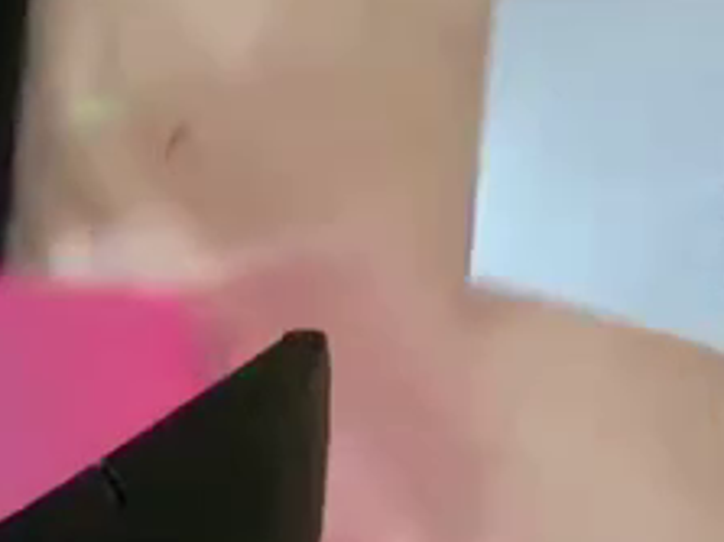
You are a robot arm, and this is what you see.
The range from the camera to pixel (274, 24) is 23 cm.
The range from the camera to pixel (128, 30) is 31 cm.
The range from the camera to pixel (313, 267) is 22 cm.
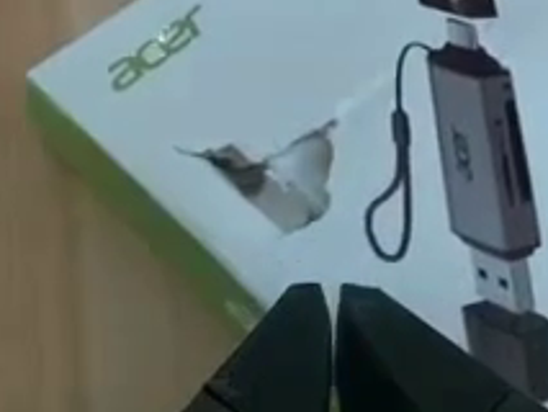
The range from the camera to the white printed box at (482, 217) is 12 cm.
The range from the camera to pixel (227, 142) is 12 cm.
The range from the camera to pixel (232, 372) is 8 cm.
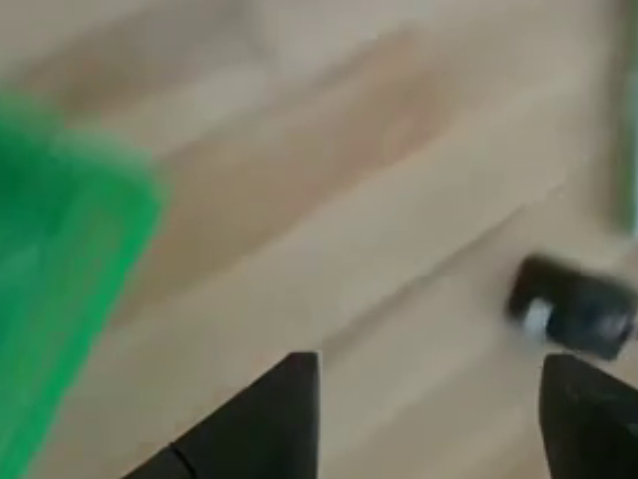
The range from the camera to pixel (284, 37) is 26 cm.
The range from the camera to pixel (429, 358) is 30 cm.
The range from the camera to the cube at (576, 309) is 27 cm.
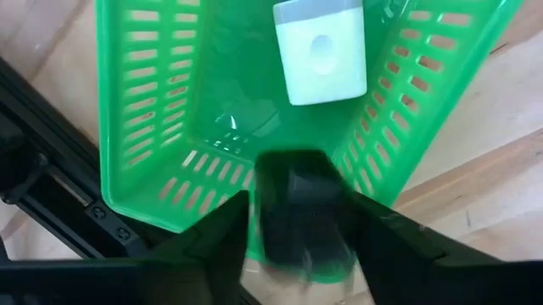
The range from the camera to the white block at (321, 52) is 10 cm.
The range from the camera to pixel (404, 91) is 11 cm.
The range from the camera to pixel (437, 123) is 9 cm.
